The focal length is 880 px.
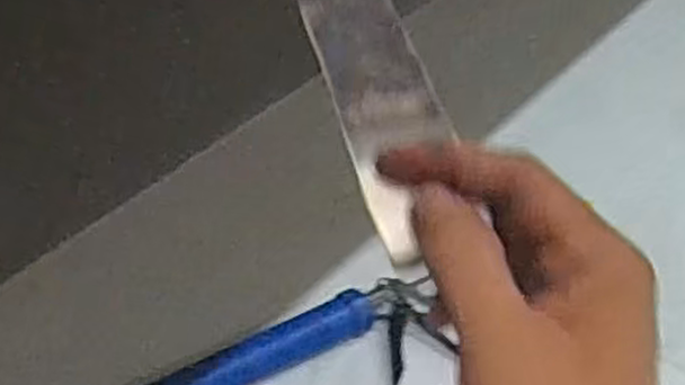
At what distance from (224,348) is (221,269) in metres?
0.096

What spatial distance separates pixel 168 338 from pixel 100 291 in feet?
0.322

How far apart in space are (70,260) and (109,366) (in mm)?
132

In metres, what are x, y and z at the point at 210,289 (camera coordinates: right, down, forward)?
(-0.160, 0.118, 1.058)

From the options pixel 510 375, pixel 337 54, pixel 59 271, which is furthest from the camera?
pixel 59 271

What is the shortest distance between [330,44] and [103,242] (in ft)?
2.507

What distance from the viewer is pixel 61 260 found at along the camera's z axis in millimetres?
994

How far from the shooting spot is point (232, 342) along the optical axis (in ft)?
3.489

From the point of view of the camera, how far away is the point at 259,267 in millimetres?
1069

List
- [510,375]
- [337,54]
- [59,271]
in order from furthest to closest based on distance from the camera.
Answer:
1. [59,271]
2. [337,54]
3. [510,375]

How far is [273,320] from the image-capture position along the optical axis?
1.068 metres

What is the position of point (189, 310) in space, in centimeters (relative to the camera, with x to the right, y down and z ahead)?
(-18.3, 14.1, 105.2)

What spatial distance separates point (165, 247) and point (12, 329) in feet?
0.630

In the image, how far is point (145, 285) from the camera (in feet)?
3.406

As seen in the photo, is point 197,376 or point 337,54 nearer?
point 337,54

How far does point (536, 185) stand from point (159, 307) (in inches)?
32.75

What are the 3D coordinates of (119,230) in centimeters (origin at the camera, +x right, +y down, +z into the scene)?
(-25.9, 4.4, 102.5)

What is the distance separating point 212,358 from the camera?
105.4 cm

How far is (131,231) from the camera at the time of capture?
3.378 ft

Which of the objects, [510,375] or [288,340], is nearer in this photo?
[510,375]

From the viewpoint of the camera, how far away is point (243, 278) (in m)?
1.067

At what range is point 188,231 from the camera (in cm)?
105.3
